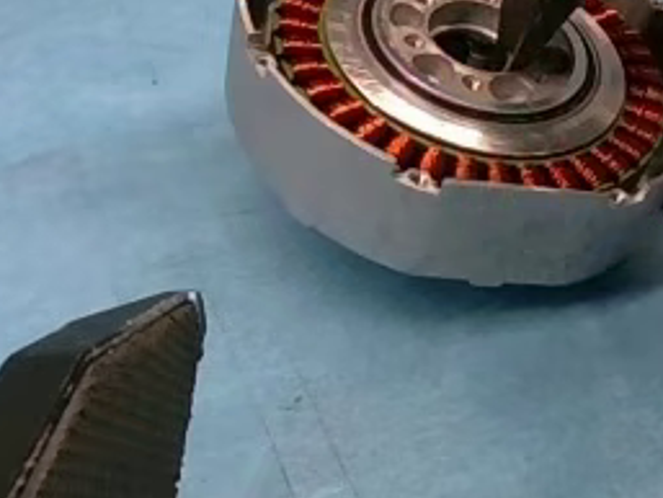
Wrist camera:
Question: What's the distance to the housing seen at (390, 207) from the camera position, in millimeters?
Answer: It's about 173 mm away.

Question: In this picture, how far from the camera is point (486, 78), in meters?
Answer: It's 0.190 m away.

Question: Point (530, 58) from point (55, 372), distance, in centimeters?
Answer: About 13.4 cm, straight-line.

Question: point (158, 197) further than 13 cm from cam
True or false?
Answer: True.

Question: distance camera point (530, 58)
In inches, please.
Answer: Close to 7.6 in.

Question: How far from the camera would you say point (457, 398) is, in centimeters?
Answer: That's 17.1 cm.

